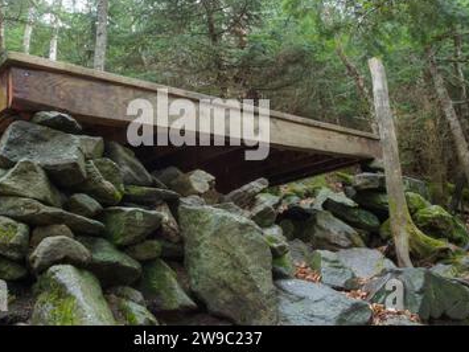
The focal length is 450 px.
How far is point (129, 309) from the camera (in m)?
2.779
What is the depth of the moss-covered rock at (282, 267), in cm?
392.2
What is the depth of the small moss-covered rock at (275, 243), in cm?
400.8
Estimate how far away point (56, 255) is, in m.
2.713
